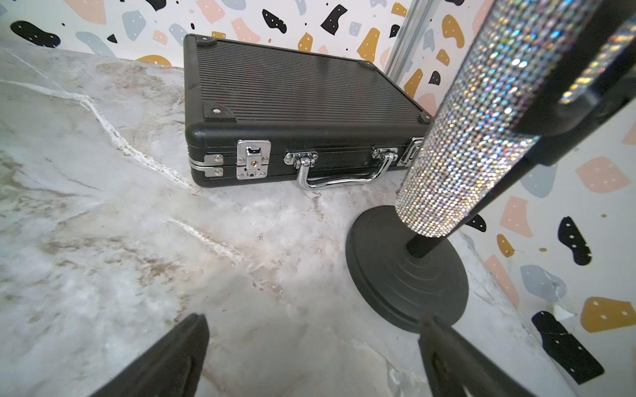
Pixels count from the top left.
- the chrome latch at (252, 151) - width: 2.7 cm
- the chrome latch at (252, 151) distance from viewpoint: 19.1 cm
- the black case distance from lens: 24.3 cm
